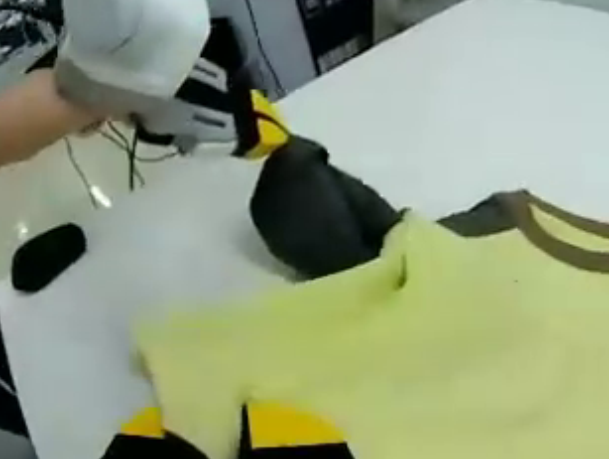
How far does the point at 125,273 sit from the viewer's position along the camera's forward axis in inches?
14.59

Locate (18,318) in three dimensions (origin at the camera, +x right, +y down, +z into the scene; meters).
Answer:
(-0.282, 0.096, 0.344)

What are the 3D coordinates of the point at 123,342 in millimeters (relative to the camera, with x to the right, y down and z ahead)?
(-141, 93, 305)

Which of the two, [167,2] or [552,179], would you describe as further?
[552,179]

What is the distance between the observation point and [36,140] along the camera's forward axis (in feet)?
0.619

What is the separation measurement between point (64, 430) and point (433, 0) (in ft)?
7.623

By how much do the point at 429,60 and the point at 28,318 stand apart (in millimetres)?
641

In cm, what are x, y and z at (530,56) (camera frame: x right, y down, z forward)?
(37.0, -25.7, 55.3)

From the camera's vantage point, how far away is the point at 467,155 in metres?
0.400

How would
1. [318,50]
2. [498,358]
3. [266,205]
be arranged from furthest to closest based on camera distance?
[318,50], [266,205], [498,358]

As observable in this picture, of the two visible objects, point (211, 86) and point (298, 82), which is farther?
point (298, 82)

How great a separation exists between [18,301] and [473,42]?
76.2cm

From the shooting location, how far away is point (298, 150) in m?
0.303

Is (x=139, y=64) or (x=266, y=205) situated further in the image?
(x=266, y=205)

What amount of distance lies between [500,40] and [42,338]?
781 mm

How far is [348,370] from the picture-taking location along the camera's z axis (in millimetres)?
251

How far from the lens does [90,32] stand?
148 mm

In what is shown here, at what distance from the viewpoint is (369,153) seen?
436 millimetres

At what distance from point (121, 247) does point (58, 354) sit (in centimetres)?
13.5

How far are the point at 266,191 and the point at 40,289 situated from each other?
0.885ft

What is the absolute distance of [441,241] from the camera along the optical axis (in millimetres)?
300

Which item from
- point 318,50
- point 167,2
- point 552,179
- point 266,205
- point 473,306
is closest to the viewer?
point 167,2

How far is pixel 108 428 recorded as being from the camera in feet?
0.806
